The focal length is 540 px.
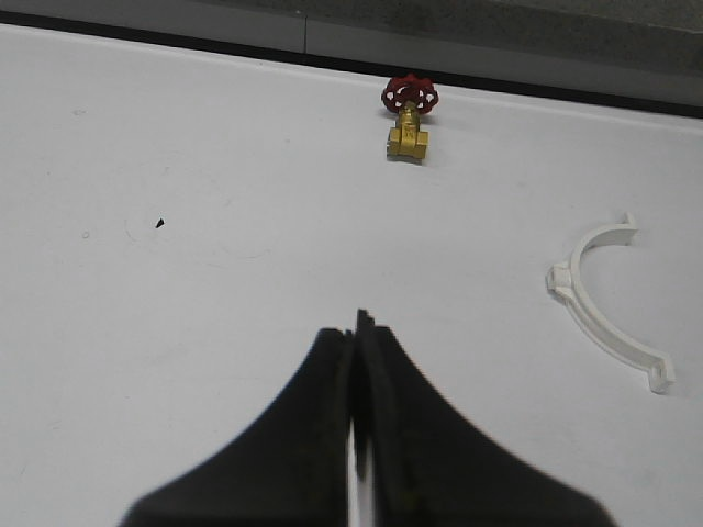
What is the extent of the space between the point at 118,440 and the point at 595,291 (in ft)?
1.13

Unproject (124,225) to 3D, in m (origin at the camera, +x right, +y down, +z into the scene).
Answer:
(-0.170, -0.010, 0.405)

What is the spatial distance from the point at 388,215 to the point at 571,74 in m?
0.26

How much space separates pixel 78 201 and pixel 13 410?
0.535 feet

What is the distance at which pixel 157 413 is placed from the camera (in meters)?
0.32

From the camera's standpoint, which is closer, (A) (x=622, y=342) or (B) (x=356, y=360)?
(B) (x=356, y=360)

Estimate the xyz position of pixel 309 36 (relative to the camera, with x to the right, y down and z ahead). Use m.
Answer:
(-0.043, -0.202, 0.539)

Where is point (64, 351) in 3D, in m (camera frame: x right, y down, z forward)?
(-0.180, 0.070, 0.340)

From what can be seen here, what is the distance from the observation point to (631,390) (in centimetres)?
36.3

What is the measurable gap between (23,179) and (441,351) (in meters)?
0.34

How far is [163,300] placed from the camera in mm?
369

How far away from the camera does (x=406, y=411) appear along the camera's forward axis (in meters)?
0.08

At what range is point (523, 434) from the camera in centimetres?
33.7

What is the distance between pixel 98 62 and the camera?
521 mm

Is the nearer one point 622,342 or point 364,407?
point 364,407

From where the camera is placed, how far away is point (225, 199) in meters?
0.43

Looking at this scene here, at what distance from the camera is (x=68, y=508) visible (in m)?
0.29

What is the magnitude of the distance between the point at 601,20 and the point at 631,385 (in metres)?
0.33

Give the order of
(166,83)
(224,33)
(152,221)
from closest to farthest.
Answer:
1. (152,221)
2. (166,83)
3. (224,33)

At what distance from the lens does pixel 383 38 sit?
1.750 ft

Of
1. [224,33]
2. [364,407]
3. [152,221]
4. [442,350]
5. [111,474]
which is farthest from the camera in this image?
[224,33]

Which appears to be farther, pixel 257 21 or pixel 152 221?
pixel 257 21

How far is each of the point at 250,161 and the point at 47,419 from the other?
0.795ft
